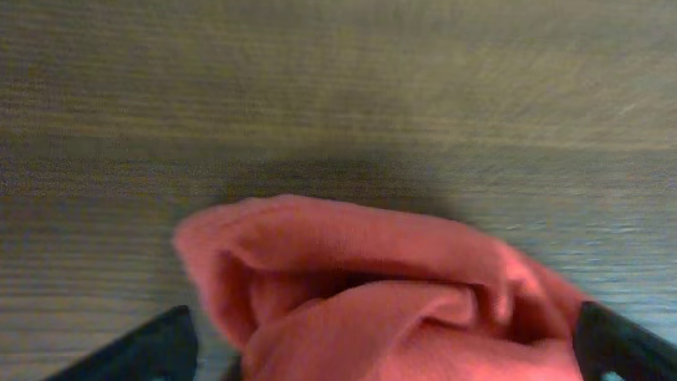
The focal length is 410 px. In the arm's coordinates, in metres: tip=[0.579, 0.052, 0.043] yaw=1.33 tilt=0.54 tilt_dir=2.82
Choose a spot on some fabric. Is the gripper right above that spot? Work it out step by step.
Fabric: at (380, 306)
Going straight down, the gripper lands at: (382, 307)
Error right in the picture ≈ -0.001 m
Error up in the picture ≈ 0.000 m
Picture right, in the arm's axes = (cos(yaw), sin(yaw)) = (cos(1.33), sin(1.33)) = (0.238, 0.971)
Picture up, in the arm's axes = (-sin(yaw), cos(yaw)) = (-0.971, 0.238)
Move = error right × picture right + error up × picture up = -0.001 × (0.238, 0.971) + 0.000 × (-0.971, 0.238) = (0.000, -0.001) m
Target = tip + move = (0.579, 0.052) + (0.000, -0.001) = (0.579, 0.051) m
Length of the move = √(0.000² + (-0.001)²) = 0.001 m
Lined up (within 0.02 m)? 0.001 < 0.02, so yes
